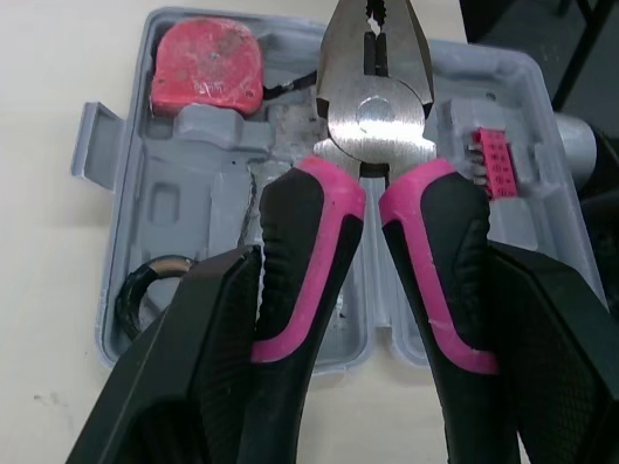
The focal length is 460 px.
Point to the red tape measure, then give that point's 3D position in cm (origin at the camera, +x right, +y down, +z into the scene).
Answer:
(201, 62), at (-5.9, -9.4, 25.6)

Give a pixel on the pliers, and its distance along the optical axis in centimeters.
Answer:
(369, 137), 10.4 centimeters

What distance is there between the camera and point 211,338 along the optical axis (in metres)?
0.066

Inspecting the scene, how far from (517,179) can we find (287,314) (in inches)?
8.61

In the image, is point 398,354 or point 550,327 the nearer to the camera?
point 550,327

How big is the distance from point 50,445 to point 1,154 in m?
0.149

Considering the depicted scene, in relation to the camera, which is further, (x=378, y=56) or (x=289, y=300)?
(x=378, y=56)

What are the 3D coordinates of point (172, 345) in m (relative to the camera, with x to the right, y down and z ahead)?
(-0.019, 0.016, 0.065)

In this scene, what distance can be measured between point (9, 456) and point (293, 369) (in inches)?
7.08

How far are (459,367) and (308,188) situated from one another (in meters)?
0.045

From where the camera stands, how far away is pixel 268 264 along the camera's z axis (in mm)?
96

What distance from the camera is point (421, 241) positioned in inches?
3.55

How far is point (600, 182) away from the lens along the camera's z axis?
1.225 ft

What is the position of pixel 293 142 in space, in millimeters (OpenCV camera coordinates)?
(-9, -50, 261)

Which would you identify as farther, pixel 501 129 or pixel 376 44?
pixel 501 129

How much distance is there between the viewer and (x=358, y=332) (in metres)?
0.217

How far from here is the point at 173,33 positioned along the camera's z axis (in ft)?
0.857

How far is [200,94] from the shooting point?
0.250 m

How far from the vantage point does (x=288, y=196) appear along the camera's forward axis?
9.8cm
